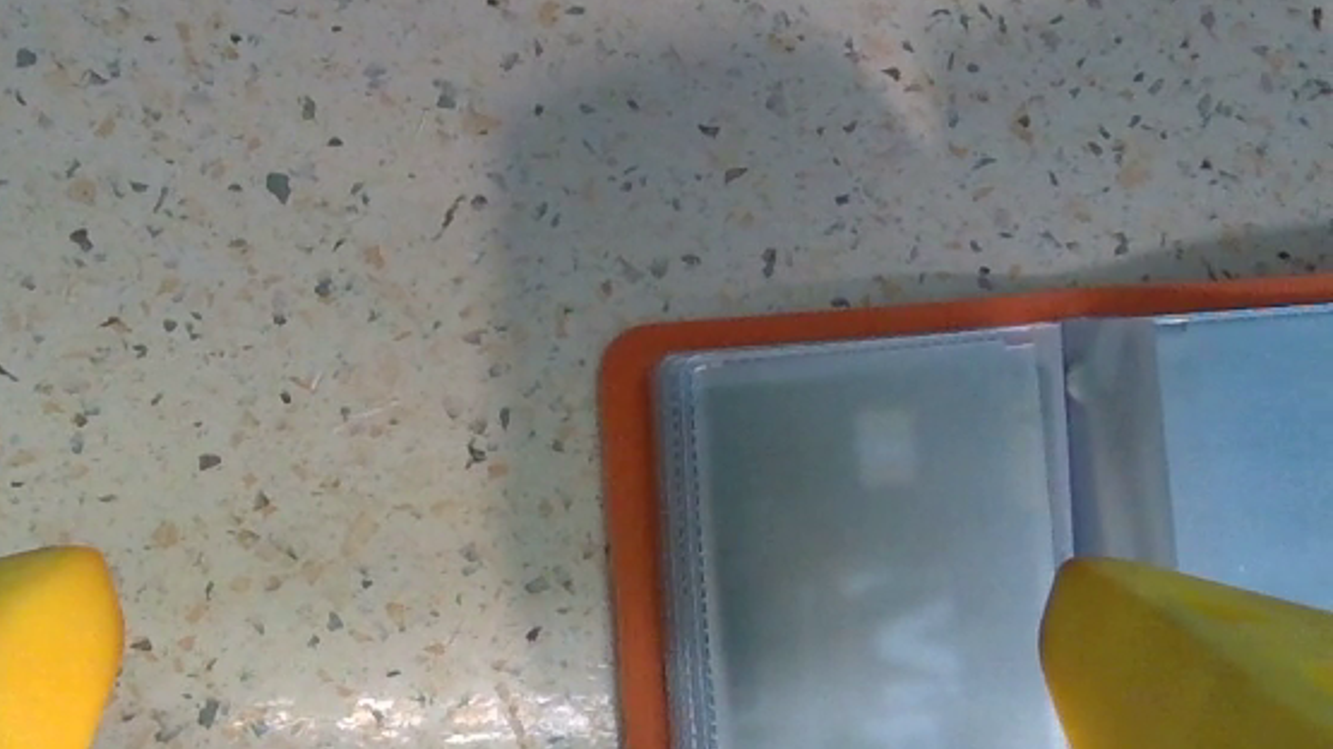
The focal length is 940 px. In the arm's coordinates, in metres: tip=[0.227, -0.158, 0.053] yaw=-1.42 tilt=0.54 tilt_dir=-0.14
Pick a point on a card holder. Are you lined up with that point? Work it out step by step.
Card holder: pixel (877, 579)
Where the gripper would land: (528, 511)
Error right in the picture: about 0.048 m
Error up in the picture: about -0.008 m
Picture right, in the arm's axes = (cos(yaw), sin(yaw)) = (cos(-1.42), sin(-1.42)) = (0.150, -0.989)
Picture up, in the arm's axes = (-sin(yaw), cos(yaw)) = (0.989, 0.150)
Move = error right * picture right + error up * picture up = 0.048 * (0.150, -0.989) + (-0.008) * (0.989, 0.150) = (-0.001, -0.049) m
Target = tip + move = (0.227, -0.158) + (-0.001, -0.049) = (0.226, -0.207) m
Distance to move = sqrt((-0.001)^2 + (-0.049)^2) = 0.049 m
Lined up (within 0.02 m)? 0.049 >= 0.02, so no
